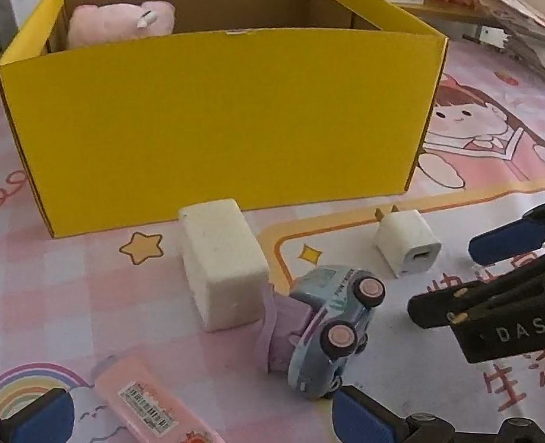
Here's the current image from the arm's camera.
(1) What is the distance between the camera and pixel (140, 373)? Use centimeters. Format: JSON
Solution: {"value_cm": 17.6}
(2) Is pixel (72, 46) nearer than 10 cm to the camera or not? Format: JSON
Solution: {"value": false}
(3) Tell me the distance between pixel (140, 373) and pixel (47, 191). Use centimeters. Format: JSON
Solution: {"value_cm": 11.9}
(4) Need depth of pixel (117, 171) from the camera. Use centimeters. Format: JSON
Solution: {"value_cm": 23.2}
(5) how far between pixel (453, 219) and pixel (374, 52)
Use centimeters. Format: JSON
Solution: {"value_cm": 13.4}
